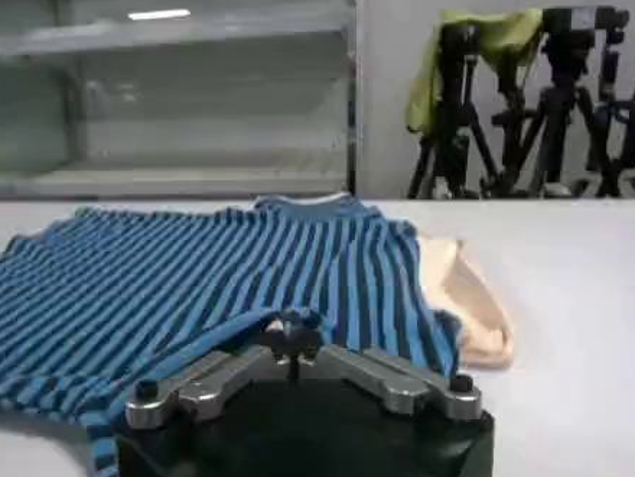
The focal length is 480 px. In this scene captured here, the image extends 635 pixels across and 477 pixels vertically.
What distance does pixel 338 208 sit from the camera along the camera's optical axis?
26.09 inches

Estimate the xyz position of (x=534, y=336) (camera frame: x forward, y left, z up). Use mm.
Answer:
(357, -155, -70)

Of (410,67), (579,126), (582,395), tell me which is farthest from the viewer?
(410,67)

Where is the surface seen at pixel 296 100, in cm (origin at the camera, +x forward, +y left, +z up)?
(144.9, 6.6, 41.7)

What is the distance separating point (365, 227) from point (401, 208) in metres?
0.114

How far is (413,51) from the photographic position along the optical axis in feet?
5.016

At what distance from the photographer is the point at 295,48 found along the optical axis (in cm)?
140.2

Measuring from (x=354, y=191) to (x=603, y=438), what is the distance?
0.821 metres

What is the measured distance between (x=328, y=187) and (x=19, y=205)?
0.651 meters

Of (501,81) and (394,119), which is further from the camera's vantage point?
(394,119)

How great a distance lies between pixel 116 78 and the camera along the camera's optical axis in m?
1.484

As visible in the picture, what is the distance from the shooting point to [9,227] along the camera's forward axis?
0.648 metres

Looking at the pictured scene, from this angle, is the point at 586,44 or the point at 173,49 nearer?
the point at 586,44

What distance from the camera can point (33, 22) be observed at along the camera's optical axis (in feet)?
4.363

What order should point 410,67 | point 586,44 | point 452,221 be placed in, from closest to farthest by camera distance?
point 452,221 → point 586,44 → point 410,67

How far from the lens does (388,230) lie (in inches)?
22.34

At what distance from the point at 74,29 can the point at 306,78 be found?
0.643 m

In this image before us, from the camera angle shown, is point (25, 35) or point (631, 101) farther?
point (631, 101)

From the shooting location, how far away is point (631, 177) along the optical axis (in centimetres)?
143.8

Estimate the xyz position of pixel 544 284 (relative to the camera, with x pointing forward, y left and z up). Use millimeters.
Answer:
(438, -199, -40)

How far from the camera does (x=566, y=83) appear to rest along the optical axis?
119.1 cm

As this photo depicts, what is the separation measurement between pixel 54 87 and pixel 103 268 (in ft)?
4.010

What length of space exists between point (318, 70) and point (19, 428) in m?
1.312
